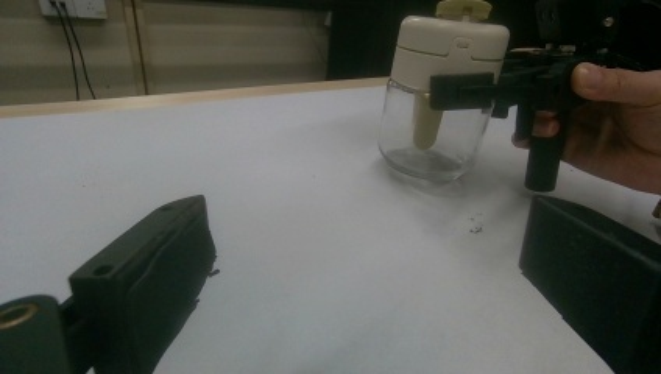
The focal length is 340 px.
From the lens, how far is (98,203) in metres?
0.21

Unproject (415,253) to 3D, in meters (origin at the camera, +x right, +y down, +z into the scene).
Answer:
(0.055, 0.042, 0.213)

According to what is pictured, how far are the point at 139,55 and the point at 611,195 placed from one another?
143.5cm

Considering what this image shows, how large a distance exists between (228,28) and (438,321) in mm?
1525

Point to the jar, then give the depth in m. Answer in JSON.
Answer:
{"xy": [451, 53], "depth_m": 0.226}

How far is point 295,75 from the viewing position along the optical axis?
1.74 m

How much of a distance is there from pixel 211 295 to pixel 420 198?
0.17m

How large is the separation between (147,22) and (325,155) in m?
1.26

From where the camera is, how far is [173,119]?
0.33 m

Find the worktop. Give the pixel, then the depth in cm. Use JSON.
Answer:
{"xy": [296, 234], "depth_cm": 21.3}

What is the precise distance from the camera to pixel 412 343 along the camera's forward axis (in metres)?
0.16

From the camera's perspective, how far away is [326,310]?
16.7cm

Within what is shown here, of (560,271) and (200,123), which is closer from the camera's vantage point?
(560,271)

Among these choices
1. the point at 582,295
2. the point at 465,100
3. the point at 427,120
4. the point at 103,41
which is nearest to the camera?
the point at 582,295

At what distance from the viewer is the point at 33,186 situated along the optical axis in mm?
219

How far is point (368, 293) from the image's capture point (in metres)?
0.18

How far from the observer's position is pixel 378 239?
220mm

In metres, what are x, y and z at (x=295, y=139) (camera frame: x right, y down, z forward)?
(-0.033, -0.046, 0.333)

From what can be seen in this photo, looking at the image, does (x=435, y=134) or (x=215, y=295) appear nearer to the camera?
(x=215, y=295)
